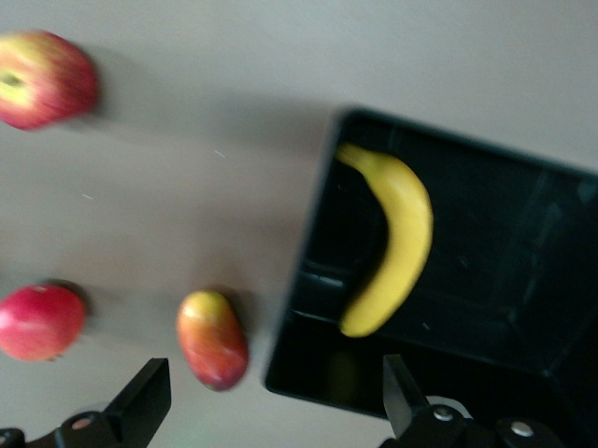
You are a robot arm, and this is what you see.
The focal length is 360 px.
- So how far away from us is point 101,357 in this picture?
- Approximately 0.447 meters.
- How far is point 125,331 beyond point 356,262 as seen from the camera?
- Approximately 0.063 meters.
- Depth check: which is nearer the camera, point 482,95 or point 192,427?
- Point 482,95.
- Which is closest to the camera between point 110,335 and point 65,45?
- Point 65,45.
- Not the pixel distance, the real one: how far is point 356,262 from point 192,427?
- Approximately 0.339 meters.
